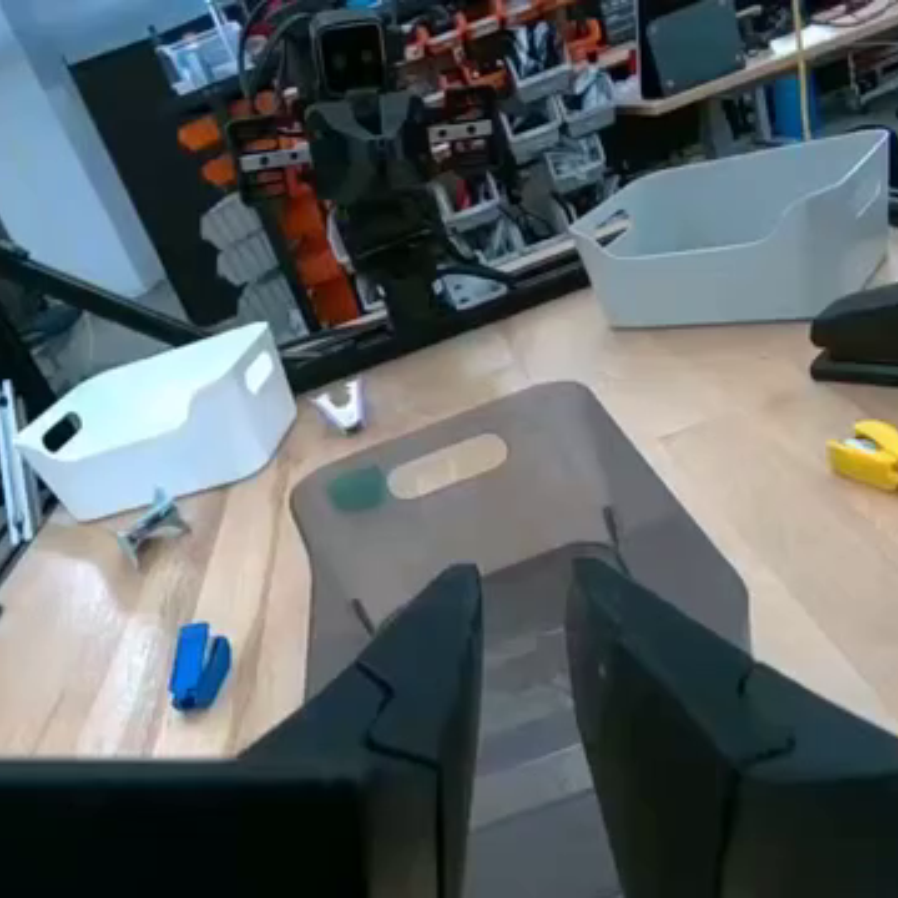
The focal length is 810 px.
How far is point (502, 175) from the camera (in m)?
2.357
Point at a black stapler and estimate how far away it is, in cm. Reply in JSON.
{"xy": [881, 333], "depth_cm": 40.6}
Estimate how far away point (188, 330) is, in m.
0.725
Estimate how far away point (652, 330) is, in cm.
59.0
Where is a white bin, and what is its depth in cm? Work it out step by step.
Location: (767, 260)
Opposite edges: (590, 272), (886, 214)
Size in pixels = sqrt((886 - 590)**2 + (272 - 214)**2) = 302 px
True size ~ 19.5 cm
Distance = focal length * true size / size in pixels = 810 * 19.5 / 302 = 52.3 cm
